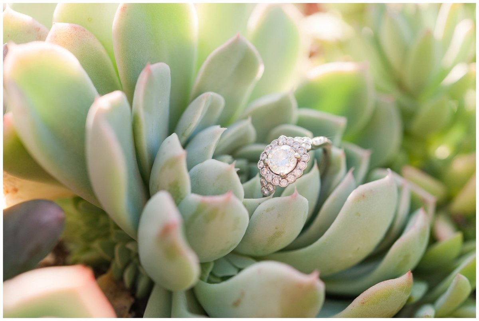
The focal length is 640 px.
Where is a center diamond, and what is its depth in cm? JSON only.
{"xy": [282, 160], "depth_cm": 13.5}
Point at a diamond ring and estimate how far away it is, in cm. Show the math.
Position in the image: (287, 160)
Edges: (259, 180), (323, 136)
Size in the image = sqrt((323 - 259)^2 + (180 - 136)^2) = 78 px
Real size: about 1.7 cm
Depth = focal length * real size / size in the image = 640 * 1.7 / 78 = 13.9 cm
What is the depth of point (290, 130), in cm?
14.2
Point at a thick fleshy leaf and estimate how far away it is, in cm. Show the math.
Position in the image: (48, 110)
Edges: (32, 42), (88, 200)
Size in the image = sqrt((88 - 32)^2 + (200 - 42)^2) = 168 px
Real size: about 3.0 cm
Depth = focal length * real size / size in the image = 640 * 3.0 / 168 = 11.4 cm
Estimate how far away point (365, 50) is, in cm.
17.4
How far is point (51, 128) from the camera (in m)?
0.115
